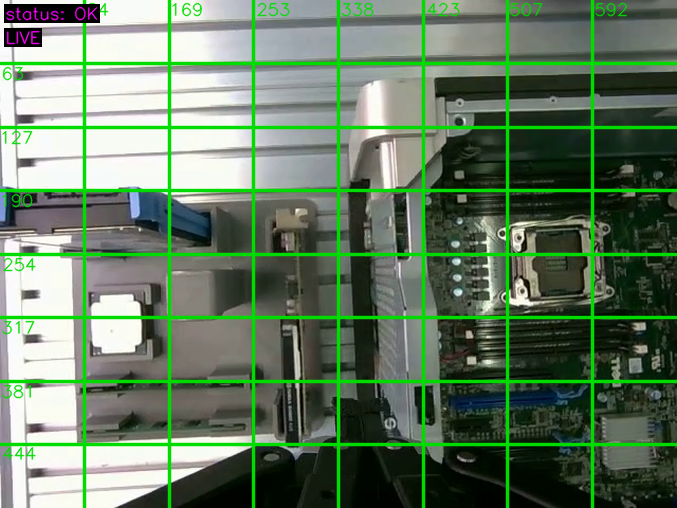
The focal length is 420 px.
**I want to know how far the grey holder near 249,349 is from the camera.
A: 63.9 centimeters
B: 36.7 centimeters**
B: 36.7 centimeters

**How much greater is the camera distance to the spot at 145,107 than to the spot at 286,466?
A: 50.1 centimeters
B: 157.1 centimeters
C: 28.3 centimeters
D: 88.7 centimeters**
C: 28.3 centimeters

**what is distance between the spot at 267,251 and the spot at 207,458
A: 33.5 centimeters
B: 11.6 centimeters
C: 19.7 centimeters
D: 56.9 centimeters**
C: 19.7 centimeters

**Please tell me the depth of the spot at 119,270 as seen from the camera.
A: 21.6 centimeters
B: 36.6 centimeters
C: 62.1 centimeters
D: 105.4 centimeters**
B: 36.6 centimeters

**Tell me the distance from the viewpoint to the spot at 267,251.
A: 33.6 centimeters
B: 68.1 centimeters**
A: 33.6 centimeters

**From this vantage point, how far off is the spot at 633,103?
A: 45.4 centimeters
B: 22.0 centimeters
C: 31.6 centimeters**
B: 22.0 centimeters

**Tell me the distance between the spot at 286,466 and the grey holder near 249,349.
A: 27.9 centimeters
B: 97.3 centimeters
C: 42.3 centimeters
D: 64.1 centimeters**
A: 27.9 centimeters

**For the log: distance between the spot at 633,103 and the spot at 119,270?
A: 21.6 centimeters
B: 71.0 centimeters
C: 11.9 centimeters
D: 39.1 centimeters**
D: 39.1 centimeters

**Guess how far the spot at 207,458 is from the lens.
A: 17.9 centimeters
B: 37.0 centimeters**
B: 37.0 centimeters

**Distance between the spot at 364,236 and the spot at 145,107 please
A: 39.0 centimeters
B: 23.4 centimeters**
B: 23.4 centimeters

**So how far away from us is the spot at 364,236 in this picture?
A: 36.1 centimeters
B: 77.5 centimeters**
A: 36.1 centimeters

